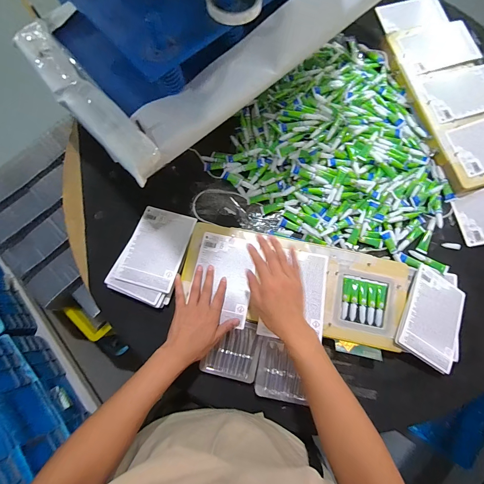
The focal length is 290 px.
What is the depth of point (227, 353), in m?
0.53
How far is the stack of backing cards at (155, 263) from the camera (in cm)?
58.9
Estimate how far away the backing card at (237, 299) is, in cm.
55.4
